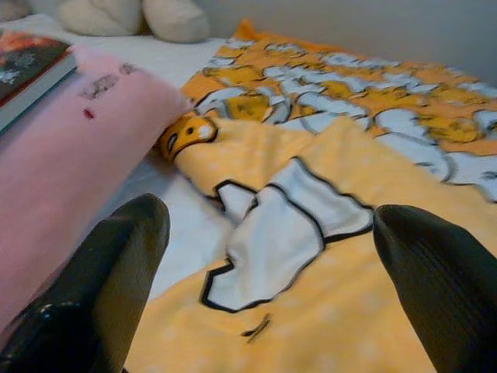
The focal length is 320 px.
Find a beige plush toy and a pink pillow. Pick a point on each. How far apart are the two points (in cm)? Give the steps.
Beige plush toy: at (176, 21), depth ≈ 98.6 cm
Pink pillow: at (70, 151), depth ≈ 22.6 cm
Difference across the image ≈ 49.3 cm
Depth difference = 98.6 - 22.6 = 76.0 cm
Total distance = √(difference across the image² + depth difference²) = √(49.3² + 76.0²) = 90.6 cm
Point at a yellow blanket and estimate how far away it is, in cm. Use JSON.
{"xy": [299, 298], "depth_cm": 20.3}
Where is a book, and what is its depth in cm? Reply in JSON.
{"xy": [35, 62], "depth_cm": 23.8}
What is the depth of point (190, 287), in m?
0.227
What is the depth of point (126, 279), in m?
0.068
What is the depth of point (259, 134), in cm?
38.9
